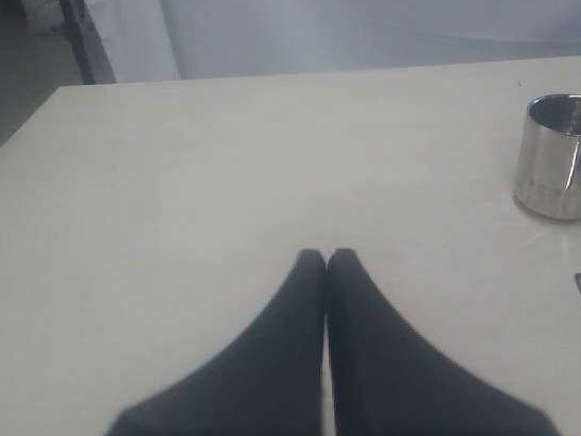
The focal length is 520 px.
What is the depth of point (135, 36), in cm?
81.0
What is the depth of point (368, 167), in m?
0.492
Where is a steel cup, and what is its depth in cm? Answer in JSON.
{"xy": [568, 155], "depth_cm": 37.6}
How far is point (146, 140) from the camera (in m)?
0.566
